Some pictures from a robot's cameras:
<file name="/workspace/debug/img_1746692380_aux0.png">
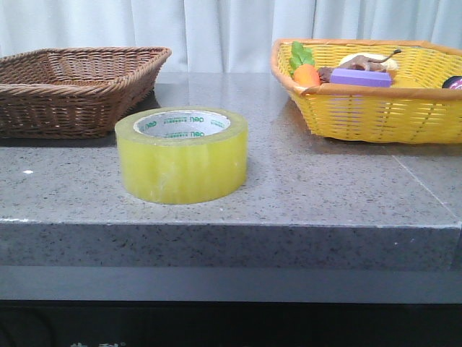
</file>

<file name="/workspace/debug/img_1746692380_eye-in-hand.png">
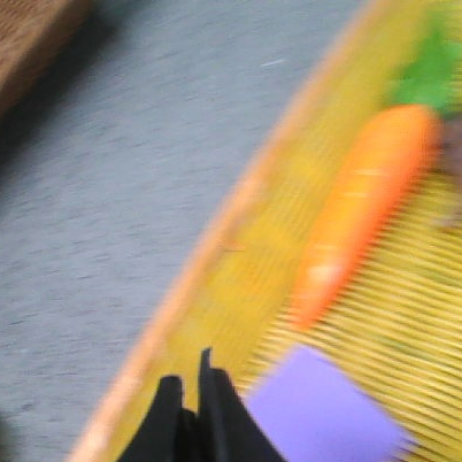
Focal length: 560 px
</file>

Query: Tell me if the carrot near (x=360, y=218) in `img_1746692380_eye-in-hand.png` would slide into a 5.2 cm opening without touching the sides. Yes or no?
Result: yes
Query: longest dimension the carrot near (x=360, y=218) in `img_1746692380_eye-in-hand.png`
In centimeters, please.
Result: 17.4 cm
